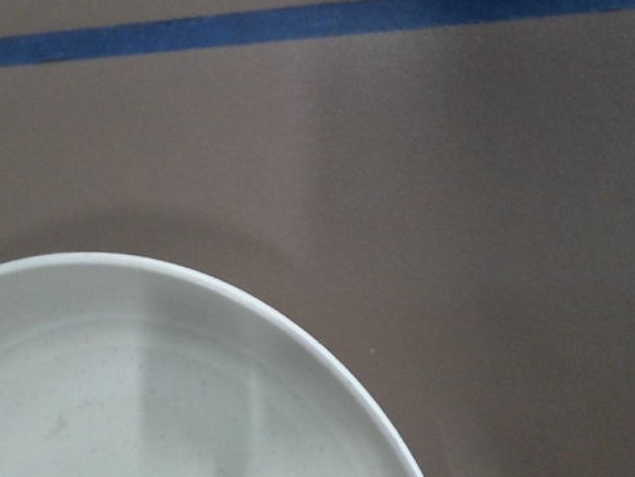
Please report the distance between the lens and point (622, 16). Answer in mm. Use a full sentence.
Along the camera's viewing axis, point (622, 16) is 166 mm out.
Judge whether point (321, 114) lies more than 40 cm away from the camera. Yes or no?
no
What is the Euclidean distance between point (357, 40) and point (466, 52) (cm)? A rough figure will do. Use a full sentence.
The actual distance between point (357, 40) and point (466, 52) is close to 3 cm.
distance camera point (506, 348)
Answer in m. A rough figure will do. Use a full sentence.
From where the picture was taken, point (506, 348) is about 0.17 m away.
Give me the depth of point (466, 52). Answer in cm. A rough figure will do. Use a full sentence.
Looking through the camera, point (466, 52) is about 17 cm away.
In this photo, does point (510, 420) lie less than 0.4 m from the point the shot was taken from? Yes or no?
yes
